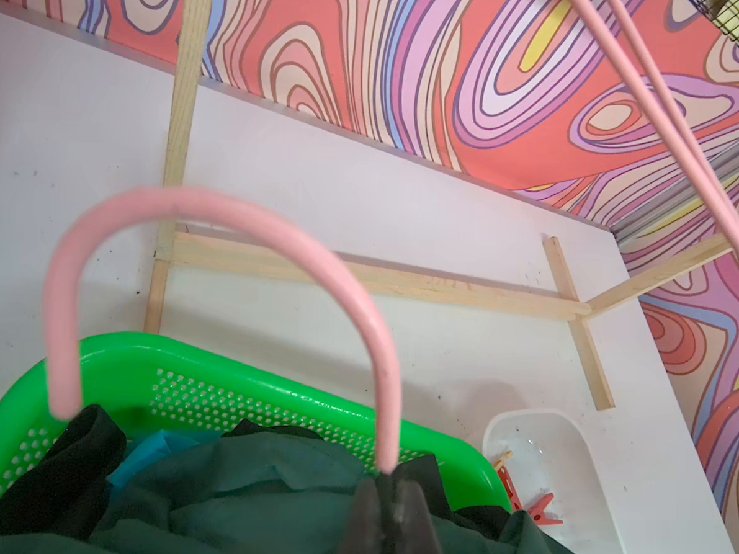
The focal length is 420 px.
Q: For alignment with the green perforated plastic basket at column 161, row 383, is a rightward move of the end effector required?
A: no
Q: find the forward offset of the green perforated plastic basket at column 161, row 383 from the fingertips along the tool axis
Report lengths in mm. Just the number.
A: 173
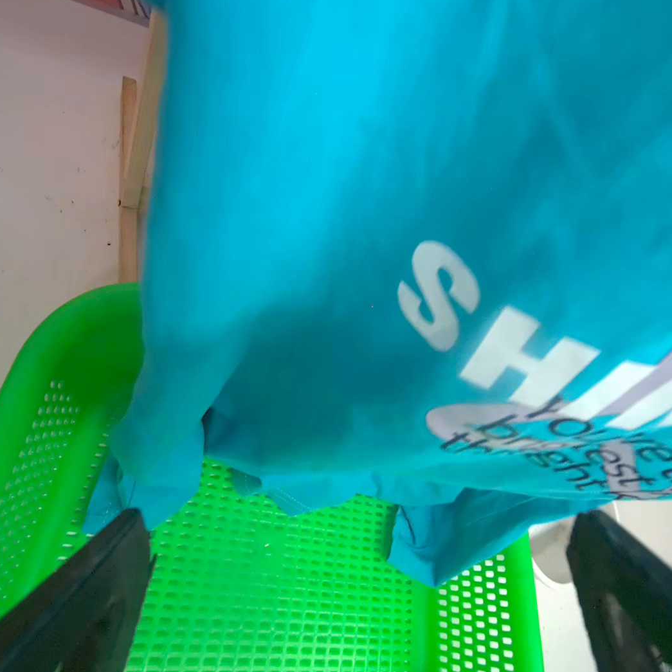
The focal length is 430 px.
Q: For alignment with the basket at column 278, row 597, is a rightward move of the end effector required?
A: no
Q: find the forward offset of the turquoise t-shirt at column 561, row 224 from the fingertips along the tool axis
Report lengths in mm. Just the number.
A: 15
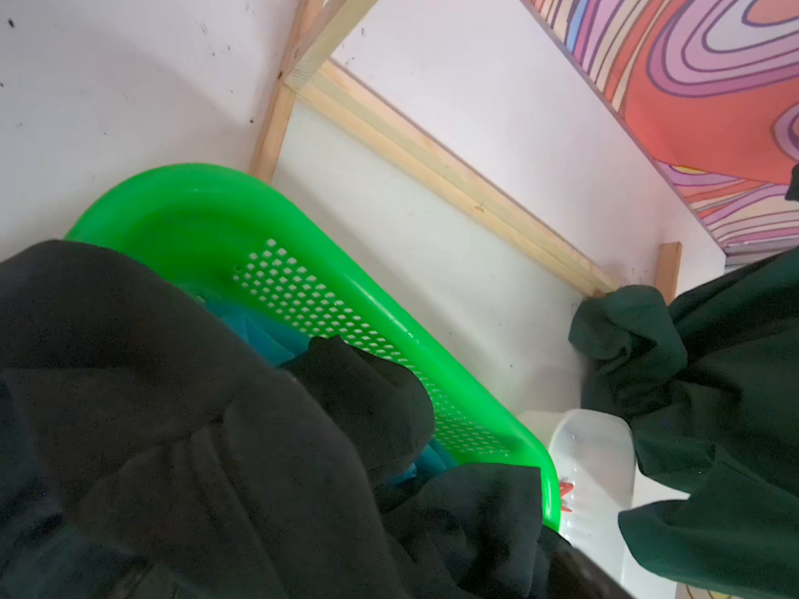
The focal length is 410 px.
Q: For alignment with the perforated green basket at column 214, row 231, is a rightward move of the end effector required?
A: no
Q: find the forward offset of the perforated green basket at column 214, row 231 from the fingertips along the tool axis
Report lengths in mm. Just the number.
A: 156
